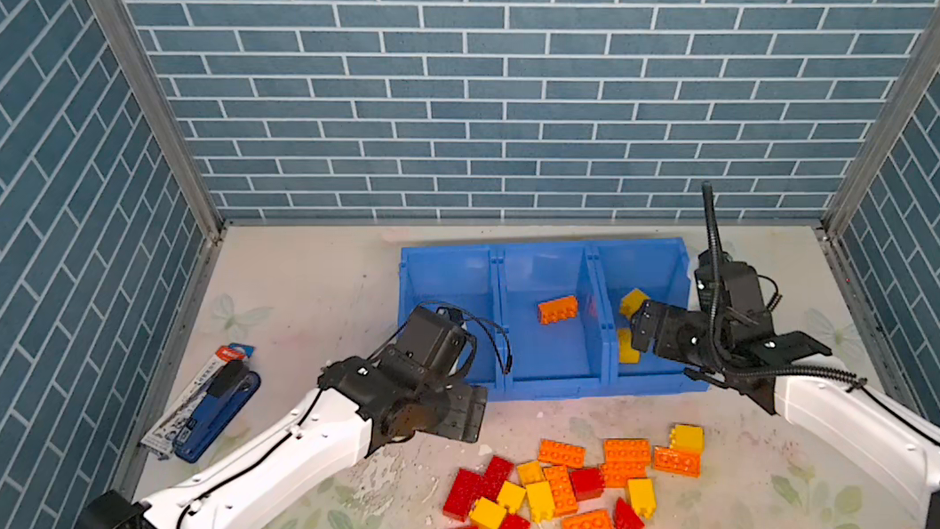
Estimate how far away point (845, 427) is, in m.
0.558
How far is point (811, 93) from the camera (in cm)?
107.1
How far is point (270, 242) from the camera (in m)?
1.238
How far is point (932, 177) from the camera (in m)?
1.016
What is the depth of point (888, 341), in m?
1.138
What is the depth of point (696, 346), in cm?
77.0
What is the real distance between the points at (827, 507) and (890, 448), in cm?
45.8
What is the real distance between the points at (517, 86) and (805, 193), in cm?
60.0
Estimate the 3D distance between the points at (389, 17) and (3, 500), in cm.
78.6
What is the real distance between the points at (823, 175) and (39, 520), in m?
1.322
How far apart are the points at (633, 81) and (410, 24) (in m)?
0.359
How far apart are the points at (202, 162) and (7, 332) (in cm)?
50.9
